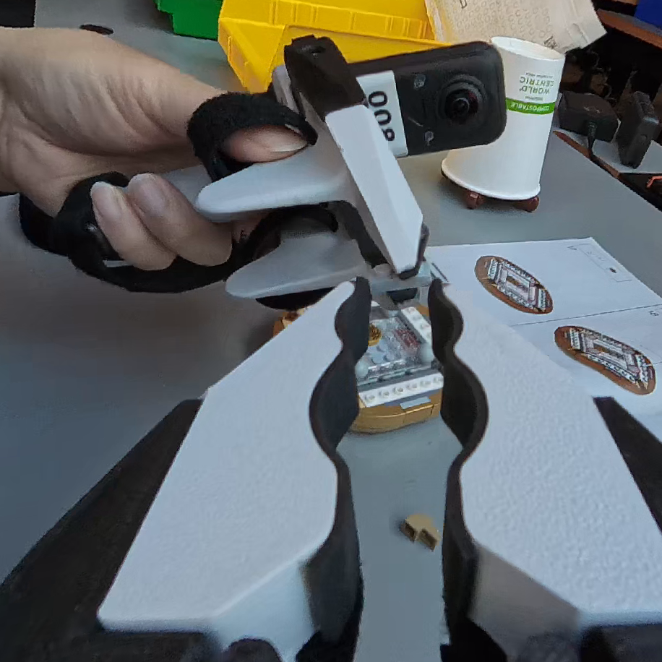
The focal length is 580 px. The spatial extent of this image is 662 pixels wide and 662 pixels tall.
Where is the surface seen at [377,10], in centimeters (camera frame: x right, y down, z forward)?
(6.1, -37.7, 68.5)

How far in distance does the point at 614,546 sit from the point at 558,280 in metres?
0.390

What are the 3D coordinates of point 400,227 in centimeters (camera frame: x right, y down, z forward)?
(1.9, -2.7, 14.9)

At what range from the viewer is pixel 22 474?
247mm

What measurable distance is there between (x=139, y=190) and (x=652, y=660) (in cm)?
20.6

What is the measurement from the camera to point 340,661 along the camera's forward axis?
0.201m

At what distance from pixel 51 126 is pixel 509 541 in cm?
22.5

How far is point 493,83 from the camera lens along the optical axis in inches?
10.14

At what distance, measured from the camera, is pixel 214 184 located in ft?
0.616

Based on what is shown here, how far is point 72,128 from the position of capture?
0.225 m

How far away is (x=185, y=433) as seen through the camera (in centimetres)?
9.2

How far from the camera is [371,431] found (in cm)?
27.7

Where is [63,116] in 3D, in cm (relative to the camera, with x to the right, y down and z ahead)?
(-9.3, -7.7, 22.4)

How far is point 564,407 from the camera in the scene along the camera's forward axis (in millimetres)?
88

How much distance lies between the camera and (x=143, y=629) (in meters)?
0.066

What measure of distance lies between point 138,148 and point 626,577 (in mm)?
212
